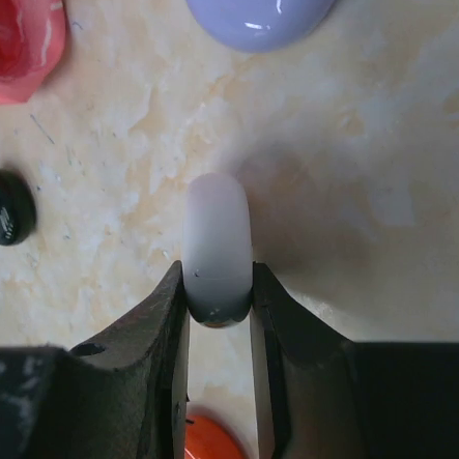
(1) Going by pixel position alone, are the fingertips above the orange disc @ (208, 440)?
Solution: yes
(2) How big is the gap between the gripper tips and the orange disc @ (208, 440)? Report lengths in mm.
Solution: 92 millimeters
